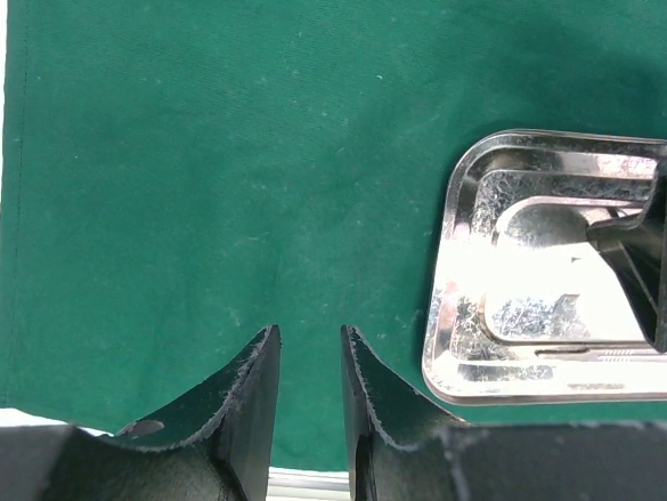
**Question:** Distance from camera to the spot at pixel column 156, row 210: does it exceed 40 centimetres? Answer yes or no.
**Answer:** No

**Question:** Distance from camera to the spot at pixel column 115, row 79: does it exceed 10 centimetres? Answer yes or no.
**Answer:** Yes

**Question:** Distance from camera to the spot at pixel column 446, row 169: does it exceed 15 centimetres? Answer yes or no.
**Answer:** Yes

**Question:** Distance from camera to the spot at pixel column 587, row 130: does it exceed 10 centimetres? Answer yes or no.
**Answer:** Yes

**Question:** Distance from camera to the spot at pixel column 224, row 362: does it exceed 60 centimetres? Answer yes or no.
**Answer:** No

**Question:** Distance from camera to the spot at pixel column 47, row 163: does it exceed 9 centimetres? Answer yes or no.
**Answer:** Yes

